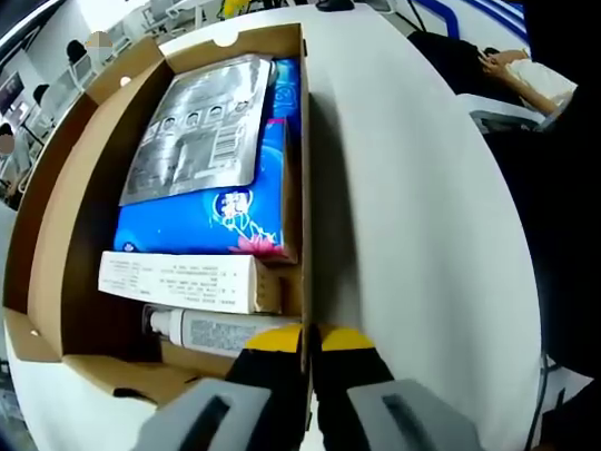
<question>Of the spot at x=398, y=268 and the spot at x=223, y=300, which is a longer way from the camera?</question>
<answer>the spot at x=398, y=268</answer>
<question>Of the spot at x=398, y=99 and the spot at x=235, y=147, which is a longer way from the camera?</question>
<answer>the spot at x=398, y=99</answer>
<question>Of the spot at x=126, y=324 and the spot at x=153, y=291, which is a longer way from the camera?</question>
<answer>the spot at x=126, y=324</answer>
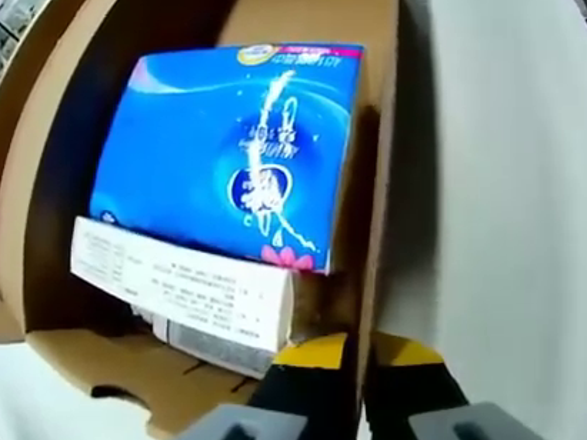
<question>Of the spot at x=283, y=299 and the spot at x=119, y=200, which is a longer way from the camera?</question>
<answer>the spot at x=119, y=200</answer>
<question>Of the spot at x=513, y=199 and the spot at x=227, y=117, which is a longer way from the camera?</question>
<answer>the spot at x=513, y=199</answer>
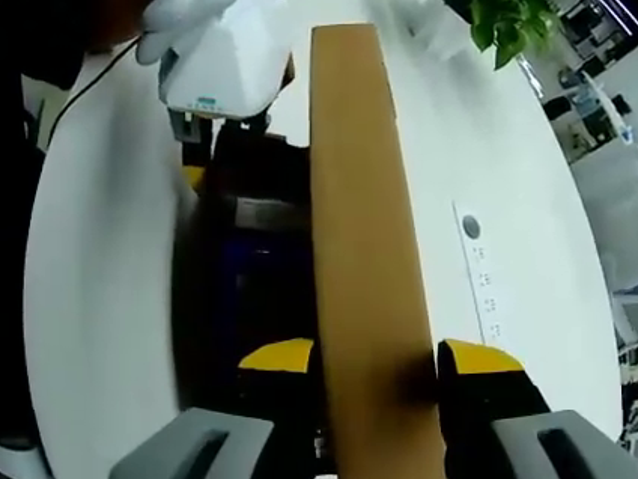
<question>Of the spot at x=303, y=362 and the spot at x=262, y=196, which is a longer way from the camera?</question>
<answer>the spot at x=262, y=196</answer>
<question>Of the spot at x=214, y=97 and the spot at x=563, y=274, which is a longer way from the camera?</question>
<answer>the spot at x=563, y=274</answer>
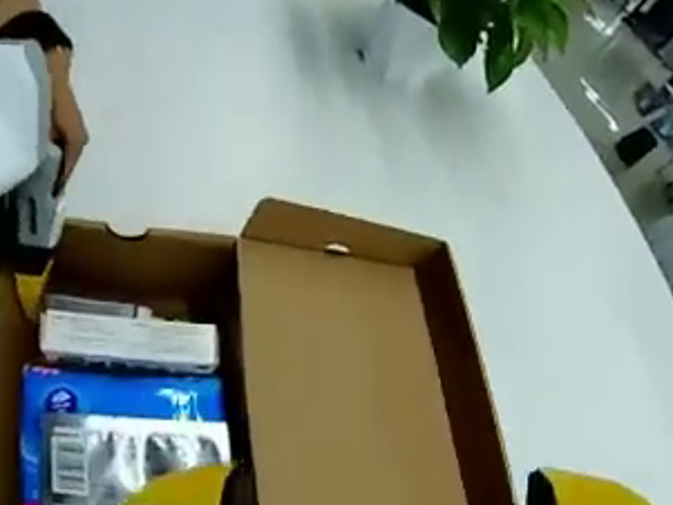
<question>Of the spot at x=611, y=119 and the spot at x=557, y=139, which is a longer way from the camera?</question>
<answer>the spot at x=611, y=119</answer>
<question>Of the spot at x=25, y=226 and the spot at x=188, y=403, which is a longer way from the camera?</question>
<answer>the spot at x=188, y=403</answer>
